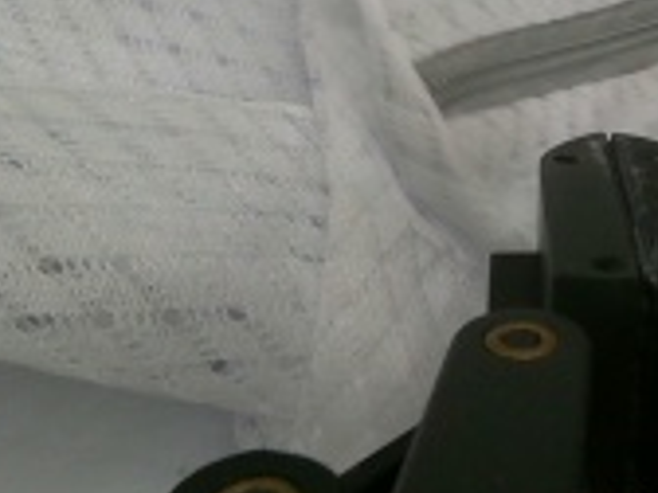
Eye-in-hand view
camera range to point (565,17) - 6.6 in
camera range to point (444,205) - 5.9 in
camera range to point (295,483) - 2.6 in
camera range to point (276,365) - 4.9 in
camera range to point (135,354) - 4.7 in
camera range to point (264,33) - 6.2 in
